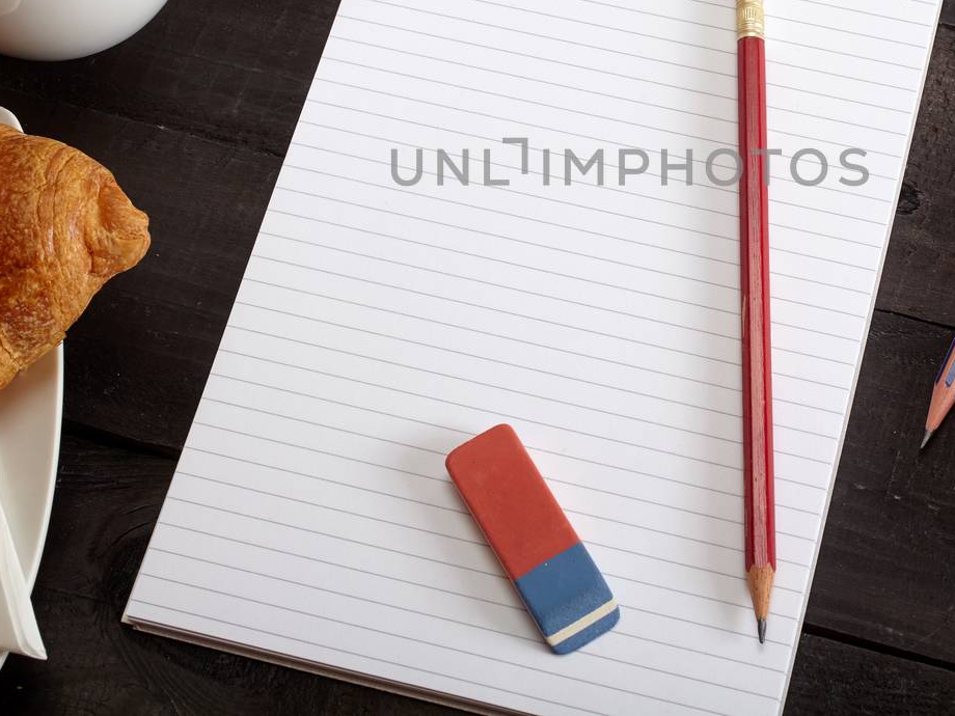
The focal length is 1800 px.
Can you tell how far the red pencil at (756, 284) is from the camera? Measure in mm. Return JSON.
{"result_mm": 479}
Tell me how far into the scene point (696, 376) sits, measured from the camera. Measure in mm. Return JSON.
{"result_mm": 479}
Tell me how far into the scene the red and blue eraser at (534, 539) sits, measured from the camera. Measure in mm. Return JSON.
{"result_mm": 458}
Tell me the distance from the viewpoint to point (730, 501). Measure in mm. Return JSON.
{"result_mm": 467}
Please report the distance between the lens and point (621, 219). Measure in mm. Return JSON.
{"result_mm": 494}
